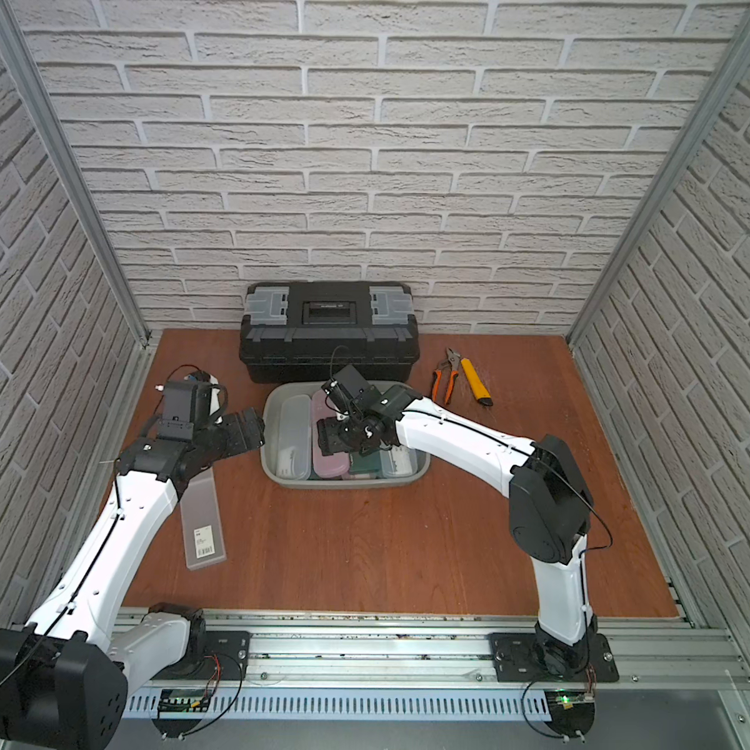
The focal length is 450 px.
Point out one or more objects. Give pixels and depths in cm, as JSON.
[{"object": "orange handled pliers", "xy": [452, 359], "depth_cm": 117.1}, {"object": "black plastic toolbox", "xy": [338, 329], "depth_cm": 99.8}]
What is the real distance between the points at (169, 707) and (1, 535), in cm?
39.7
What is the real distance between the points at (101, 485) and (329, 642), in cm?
57.5
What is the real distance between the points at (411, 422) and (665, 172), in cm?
77.5
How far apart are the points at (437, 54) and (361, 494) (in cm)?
81.6
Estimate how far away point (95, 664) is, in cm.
38.6
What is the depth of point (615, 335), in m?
1.10
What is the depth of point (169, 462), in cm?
53.7
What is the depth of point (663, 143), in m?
0.87
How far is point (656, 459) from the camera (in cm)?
95.2
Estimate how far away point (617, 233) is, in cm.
102.9
